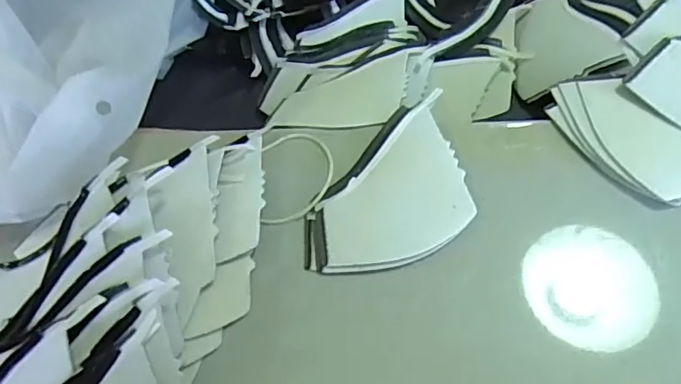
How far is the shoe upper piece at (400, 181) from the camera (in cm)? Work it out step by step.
Edge pixels: (400, 108), (399, 266)
True size ≈ 7.8 cm
Size in the image = √((400 - 399)² + (266 - 108)²) = 158 px
Focal length ≈ 520 px
Distance = focal length × true size / size in the image = 520 × 7.8 / 158 = 25.7 cm
